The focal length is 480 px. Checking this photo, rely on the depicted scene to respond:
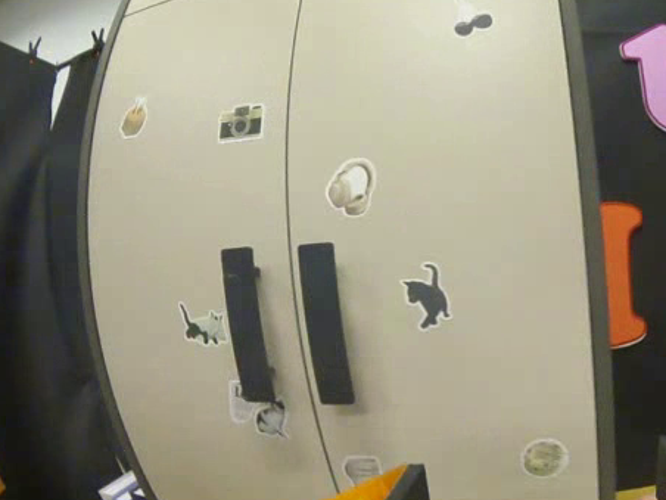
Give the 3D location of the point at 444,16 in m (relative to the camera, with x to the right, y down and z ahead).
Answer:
(0.086, -0.258, 0.403)

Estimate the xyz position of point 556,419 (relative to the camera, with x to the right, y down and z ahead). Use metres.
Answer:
(0.194, 0.181, 0.371)

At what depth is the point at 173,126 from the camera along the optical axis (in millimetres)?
491

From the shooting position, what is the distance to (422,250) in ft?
1.33

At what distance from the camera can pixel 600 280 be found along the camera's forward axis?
0.36m

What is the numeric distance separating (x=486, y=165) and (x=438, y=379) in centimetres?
22.2

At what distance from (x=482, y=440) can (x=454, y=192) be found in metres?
0.26

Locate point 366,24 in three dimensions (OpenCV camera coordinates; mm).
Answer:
(12, -252, 426)

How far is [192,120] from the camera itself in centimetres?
48.4

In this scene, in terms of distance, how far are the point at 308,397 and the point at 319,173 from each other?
9.54 inches

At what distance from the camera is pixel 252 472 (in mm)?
469

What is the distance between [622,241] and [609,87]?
1.231 feet

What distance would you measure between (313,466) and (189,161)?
0.38 meters

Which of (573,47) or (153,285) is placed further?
(153,285)

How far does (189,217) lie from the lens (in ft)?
1.59

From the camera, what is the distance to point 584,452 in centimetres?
36.3

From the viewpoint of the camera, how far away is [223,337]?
0.47m

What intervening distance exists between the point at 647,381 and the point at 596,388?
0.59 m

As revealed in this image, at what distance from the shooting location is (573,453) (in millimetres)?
366
